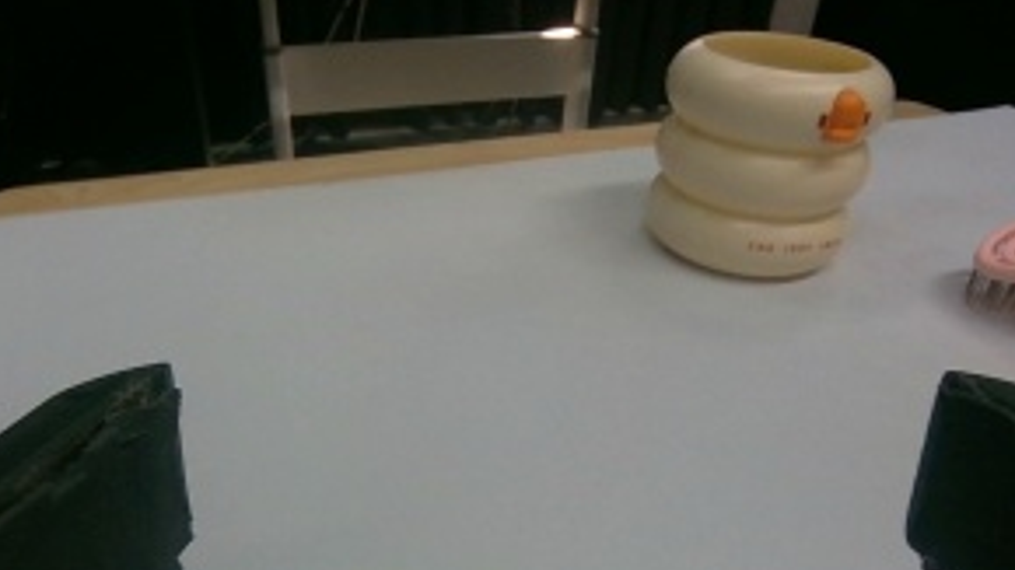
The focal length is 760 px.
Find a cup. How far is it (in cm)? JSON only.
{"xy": [778, 96], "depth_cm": 32.8}
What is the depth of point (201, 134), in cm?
161.8
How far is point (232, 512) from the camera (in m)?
0.242
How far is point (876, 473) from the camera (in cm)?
26.8
